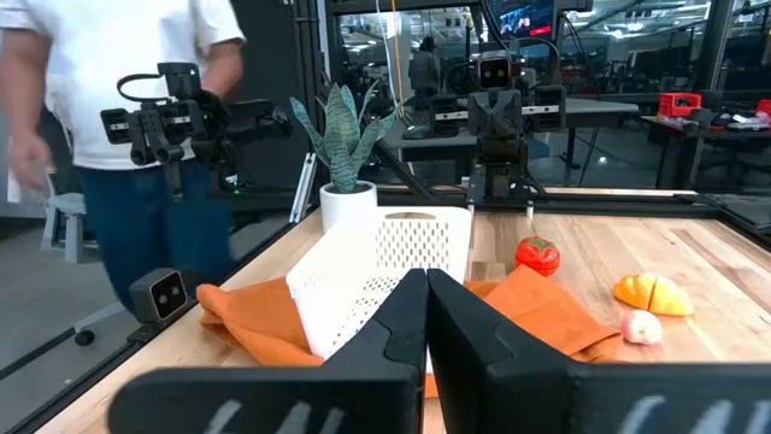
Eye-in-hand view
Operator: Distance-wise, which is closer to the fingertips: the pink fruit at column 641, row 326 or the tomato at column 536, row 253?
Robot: The pink fruit
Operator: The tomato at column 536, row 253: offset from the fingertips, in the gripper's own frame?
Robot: Right: 16.3 cm, down: 15.2 cm, forward: 33.4 cm
